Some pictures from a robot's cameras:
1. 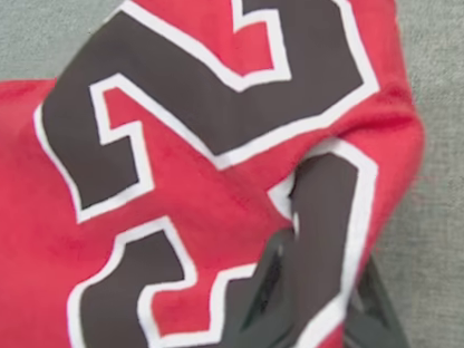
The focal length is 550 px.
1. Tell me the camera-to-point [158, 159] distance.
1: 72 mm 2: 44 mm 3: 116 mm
3
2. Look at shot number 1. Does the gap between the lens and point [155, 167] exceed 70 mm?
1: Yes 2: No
1
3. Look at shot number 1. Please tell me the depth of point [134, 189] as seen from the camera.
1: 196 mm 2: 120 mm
2
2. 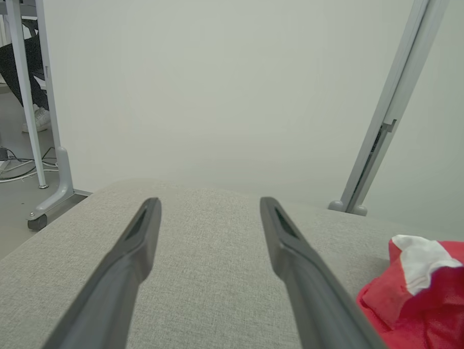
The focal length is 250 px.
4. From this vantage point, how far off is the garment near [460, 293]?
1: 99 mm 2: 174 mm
2
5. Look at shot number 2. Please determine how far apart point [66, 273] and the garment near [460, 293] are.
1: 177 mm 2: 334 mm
2
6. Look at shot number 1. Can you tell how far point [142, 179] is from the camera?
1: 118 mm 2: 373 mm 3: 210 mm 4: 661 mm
1
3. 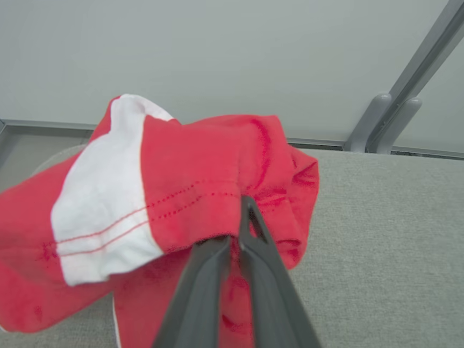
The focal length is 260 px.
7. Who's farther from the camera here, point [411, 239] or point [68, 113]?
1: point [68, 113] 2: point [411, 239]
1
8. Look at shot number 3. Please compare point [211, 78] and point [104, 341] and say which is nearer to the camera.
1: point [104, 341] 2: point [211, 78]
1
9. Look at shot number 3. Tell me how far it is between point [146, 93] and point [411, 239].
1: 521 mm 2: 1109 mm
1
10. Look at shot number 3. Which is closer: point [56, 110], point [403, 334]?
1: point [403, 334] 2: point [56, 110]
1
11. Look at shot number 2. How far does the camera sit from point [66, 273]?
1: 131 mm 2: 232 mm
2
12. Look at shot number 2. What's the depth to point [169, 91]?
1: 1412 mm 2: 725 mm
2
